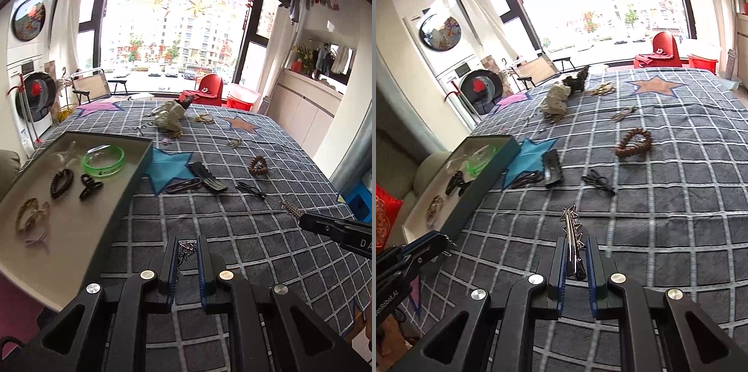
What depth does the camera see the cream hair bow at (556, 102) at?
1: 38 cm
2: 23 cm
1
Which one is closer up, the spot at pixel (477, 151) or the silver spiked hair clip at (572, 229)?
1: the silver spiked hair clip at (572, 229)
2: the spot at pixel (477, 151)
1
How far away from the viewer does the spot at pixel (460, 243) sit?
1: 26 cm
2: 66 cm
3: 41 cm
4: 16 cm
1
